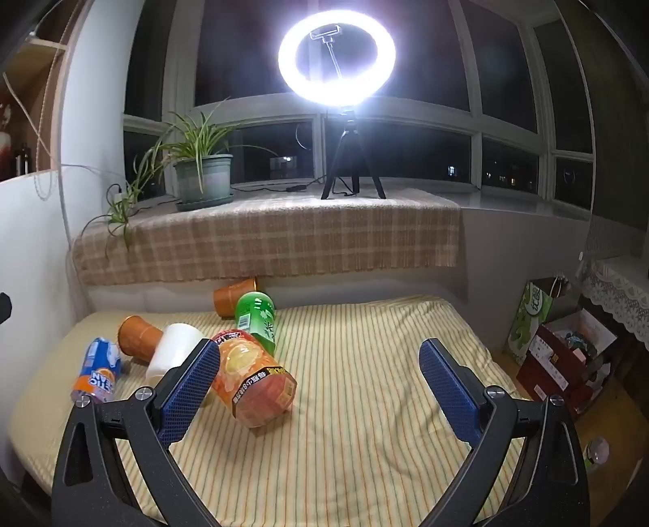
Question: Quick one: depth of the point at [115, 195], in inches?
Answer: About 21.8 inches from the camera.

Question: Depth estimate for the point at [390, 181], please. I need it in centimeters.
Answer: 112.9 centimeters or so.

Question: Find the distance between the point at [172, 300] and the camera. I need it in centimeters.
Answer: 47.7 centimeters, roughly.

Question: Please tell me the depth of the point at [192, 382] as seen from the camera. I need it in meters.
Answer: I'd estimate 0.083 meters.

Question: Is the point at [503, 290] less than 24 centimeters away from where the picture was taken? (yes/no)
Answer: no

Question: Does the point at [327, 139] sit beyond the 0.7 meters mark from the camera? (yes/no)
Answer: yes

